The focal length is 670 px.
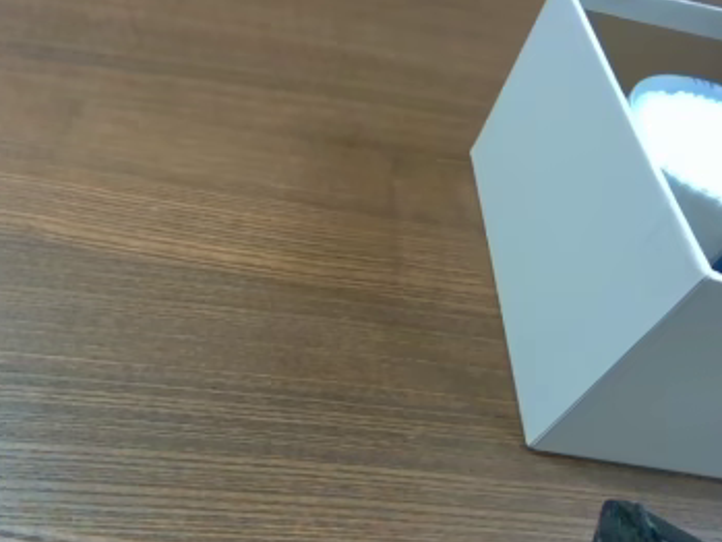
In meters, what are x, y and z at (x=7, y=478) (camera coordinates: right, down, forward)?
(-0.114, 0.067, 0.201)

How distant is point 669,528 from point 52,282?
235mm

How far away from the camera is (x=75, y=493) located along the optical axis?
20.5 cm

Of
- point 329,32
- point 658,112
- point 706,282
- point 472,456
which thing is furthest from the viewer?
point 329,32

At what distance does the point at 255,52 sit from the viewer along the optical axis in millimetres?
404

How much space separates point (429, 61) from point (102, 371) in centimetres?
30.4

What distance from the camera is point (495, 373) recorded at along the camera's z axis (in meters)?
0.287

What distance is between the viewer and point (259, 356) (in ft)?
0.852

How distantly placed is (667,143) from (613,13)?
0.271 feet

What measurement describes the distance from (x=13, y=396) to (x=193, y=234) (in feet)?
0.345

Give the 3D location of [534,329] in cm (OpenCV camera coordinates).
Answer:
(6.8, 2.4, 27.8)

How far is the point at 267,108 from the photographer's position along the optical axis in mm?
369

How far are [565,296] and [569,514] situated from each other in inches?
3.11

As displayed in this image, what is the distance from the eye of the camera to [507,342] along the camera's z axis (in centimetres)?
29.9

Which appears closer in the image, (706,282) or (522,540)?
(706,282)

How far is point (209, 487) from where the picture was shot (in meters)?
0.219

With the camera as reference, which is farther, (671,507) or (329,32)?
(329,32)

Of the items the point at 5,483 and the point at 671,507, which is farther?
the point at 671,507

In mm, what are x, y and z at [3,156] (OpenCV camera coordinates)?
(-165, -53, 293)

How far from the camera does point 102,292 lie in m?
0.259

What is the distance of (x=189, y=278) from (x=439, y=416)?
0.116 m

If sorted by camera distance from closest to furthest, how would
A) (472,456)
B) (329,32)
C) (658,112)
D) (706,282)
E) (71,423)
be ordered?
(706,282) < (71,423) < (472,456) < (658,112) < (329,32)

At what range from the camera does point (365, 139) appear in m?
0.372
